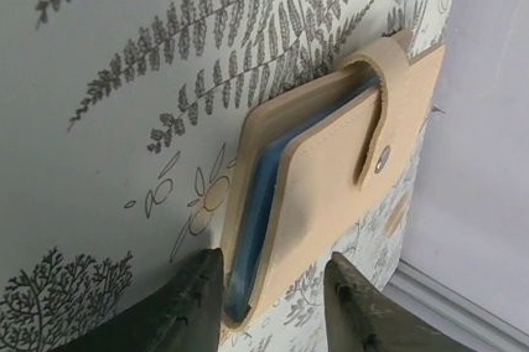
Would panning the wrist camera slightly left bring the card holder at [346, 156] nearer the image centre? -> No
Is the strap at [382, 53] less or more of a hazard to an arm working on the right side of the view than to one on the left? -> More
